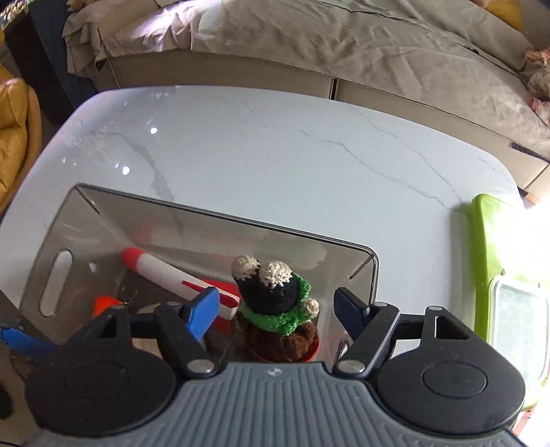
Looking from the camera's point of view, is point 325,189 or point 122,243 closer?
point 122,243

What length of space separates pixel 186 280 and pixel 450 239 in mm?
371

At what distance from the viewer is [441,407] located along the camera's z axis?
3.9 cm

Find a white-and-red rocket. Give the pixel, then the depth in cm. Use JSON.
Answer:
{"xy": [162, 272], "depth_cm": 23.4}

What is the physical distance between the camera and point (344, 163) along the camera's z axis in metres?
0.39

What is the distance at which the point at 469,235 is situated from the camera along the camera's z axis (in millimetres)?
330

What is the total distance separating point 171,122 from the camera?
1.447 feet

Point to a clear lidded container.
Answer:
(516, 327)

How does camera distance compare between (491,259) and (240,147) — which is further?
(240,147)

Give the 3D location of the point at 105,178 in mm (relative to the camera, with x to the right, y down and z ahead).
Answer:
(-304, -94, 381)

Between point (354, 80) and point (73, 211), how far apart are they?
872mm

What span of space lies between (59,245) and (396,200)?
443mm

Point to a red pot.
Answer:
(275, 292)

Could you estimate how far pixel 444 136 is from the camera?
17.16 inches

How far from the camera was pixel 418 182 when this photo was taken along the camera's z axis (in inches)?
14.77

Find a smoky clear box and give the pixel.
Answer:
[213, 217]

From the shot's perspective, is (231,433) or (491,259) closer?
(231,433)

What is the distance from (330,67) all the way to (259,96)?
1.413ft

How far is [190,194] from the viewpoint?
0.36m

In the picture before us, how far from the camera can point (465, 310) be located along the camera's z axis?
277 mm

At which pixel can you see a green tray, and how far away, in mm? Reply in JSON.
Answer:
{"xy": [481, 241], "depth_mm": 295}

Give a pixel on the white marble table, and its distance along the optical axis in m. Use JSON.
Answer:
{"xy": [275, 155], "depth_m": 0.395}

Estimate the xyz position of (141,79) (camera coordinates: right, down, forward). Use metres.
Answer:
(-0.614, -0.699, 0.907)
